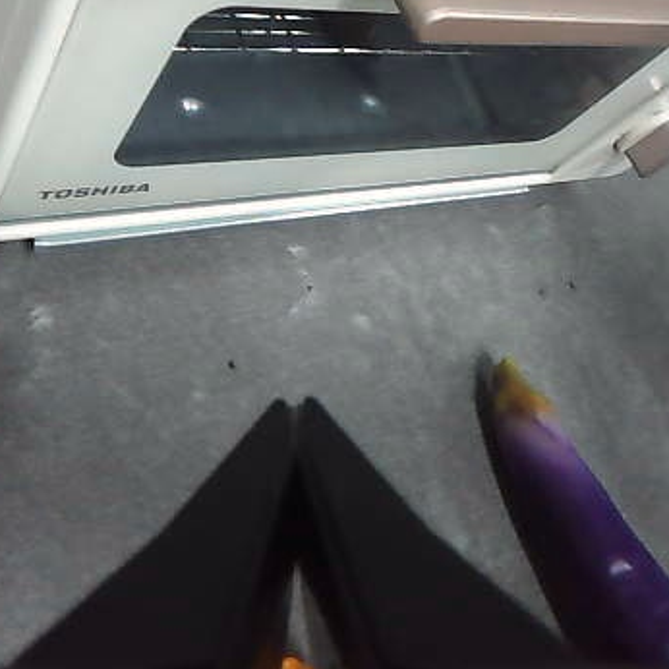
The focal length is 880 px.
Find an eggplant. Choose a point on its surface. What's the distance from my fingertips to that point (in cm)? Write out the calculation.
Where the fingertips would meet: pixel (303, 422), depth ~ 12.3 cm
Eggplant: pixel (592, 521), depth ~ 36.4 cm
Forward = object depth - fingertip depth = 36.4 - 12.3 = 24.1 cm
Right of the fingertips ~ 12.1 cm
Down from the fingertips ~ 9.8 cm
Total distance = sqrt(forward**2 + right**2 + down**2) = sqrt(24.1**2 + 12.1**2 + 9.8**2) = 28.7 cm
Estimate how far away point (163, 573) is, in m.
0.079
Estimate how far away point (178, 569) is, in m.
0.079
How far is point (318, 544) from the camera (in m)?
0.091
